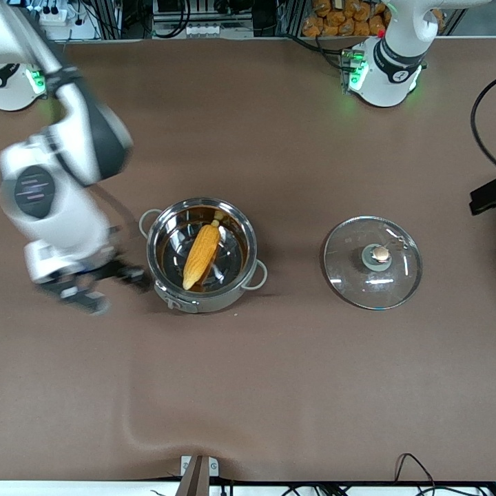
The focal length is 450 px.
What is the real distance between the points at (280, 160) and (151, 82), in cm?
42.8
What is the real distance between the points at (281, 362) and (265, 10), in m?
2.018
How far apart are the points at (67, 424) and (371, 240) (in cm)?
82.9
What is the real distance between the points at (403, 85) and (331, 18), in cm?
114.3
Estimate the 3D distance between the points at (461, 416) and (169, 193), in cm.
83.8
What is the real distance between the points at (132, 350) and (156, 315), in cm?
9.7
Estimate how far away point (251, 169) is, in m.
1.196
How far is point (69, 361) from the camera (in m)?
1.040
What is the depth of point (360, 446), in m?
0.962
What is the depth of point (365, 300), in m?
1.067
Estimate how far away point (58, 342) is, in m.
1.056
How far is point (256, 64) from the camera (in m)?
1.312
